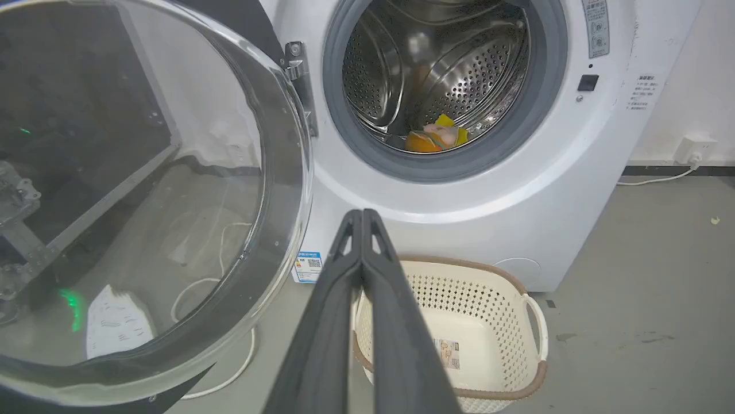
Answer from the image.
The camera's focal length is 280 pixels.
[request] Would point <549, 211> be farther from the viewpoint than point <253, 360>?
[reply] nope
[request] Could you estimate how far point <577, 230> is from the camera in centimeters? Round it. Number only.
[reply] 51
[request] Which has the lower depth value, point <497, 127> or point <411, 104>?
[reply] point <497, 127>
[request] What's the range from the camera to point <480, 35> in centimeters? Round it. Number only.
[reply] 67
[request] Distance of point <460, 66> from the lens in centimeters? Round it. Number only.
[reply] 72
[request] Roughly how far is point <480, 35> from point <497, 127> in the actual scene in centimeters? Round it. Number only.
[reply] 35
